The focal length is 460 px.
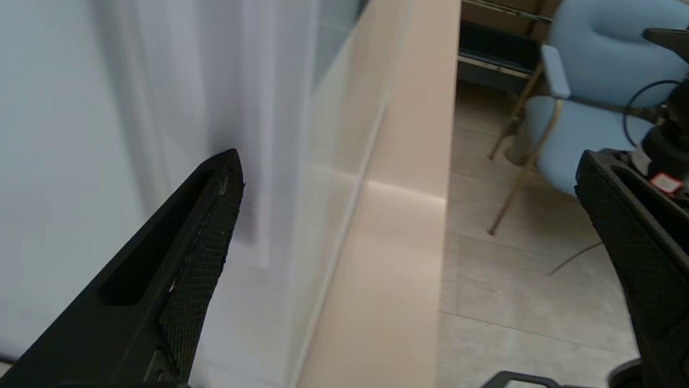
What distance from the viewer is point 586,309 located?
156.0cm

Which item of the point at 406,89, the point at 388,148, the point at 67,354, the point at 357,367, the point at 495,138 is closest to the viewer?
the point at 67,354

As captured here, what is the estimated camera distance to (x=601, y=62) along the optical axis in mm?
1498

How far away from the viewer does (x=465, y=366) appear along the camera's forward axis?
4.410ft

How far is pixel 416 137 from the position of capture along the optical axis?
0.503 meters

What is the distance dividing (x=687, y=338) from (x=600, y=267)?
1.879 metres

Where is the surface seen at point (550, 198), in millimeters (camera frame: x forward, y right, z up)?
(1915, 874, -19)

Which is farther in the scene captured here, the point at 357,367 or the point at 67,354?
the point at 357,367

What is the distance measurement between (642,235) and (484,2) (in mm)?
2237

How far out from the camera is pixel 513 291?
1561 mm

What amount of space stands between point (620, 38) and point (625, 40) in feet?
0.060

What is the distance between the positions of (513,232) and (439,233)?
1.462 metres

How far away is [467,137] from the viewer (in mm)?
2119

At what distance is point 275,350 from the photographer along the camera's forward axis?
0.640ft

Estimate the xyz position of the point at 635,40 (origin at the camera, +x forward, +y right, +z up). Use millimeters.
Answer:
(1462, 965, 510)

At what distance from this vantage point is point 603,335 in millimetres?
1501

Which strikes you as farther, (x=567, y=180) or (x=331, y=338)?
(x=567, y=180)

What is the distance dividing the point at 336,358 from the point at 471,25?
215.5 cm

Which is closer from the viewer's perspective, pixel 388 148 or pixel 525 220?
pixel 388 148

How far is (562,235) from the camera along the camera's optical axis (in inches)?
70.12

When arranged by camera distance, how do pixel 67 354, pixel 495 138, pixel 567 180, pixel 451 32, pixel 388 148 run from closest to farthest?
pixel 67 354 < pixel 388 148 < pixel 451 32 < pixel 567 180 < pixel 495 138

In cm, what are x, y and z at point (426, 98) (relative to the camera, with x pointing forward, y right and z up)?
(56.3, 10.1, 11.9)

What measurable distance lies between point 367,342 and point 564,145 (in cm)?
129.9
